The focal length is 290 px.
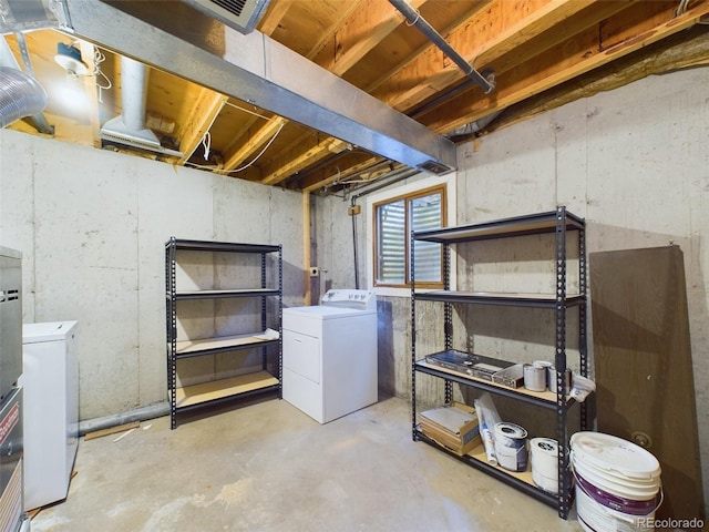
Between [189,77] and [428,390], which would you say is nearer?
[189,77]

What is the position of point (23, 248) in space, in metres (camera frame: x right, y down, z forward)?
(-2.50, -0.13, 2.22)

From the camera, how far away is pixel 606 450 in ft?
4.59

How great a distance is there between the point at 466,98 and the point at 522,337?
1752 millimetres

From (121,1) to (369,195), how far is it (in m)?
2.46

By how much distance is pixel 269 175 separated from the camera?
3.34 metres

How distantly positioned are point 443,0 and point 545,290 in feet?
5.91

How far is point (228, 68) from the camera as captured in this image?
1.29m

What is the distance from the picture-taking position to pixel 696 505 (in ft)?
4.50

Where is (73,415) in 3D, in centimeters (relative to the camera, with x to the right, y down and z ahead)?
(-188, 100, 196)

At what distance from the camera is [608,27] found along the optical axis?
152 centimetres

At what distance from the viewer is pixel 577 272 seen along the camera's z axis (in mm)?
1878

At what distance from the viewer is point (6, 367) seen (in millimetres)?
965

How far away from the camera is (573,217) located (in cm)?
165

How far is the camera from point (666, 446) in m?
1.46

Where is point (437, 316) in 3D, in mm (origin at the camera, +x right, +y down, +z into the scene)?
(743, 454, 2641)

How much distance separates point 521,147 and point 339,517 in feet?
8.45

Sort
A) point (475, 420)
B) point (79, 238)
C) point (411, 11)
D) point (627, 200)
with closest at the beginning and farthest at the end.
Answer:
point (411, 11) → point (627, 200) → point (475, 420) → point (79, 238)

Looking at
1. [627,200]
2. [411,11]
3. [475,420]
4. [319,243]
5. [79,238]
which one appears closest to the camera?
[411,11]

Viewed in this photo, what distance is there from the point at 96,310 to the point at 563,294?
3.41 meters

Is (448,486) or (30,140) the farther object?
(30,140)

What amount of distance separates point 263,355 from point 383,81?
9.66 ft
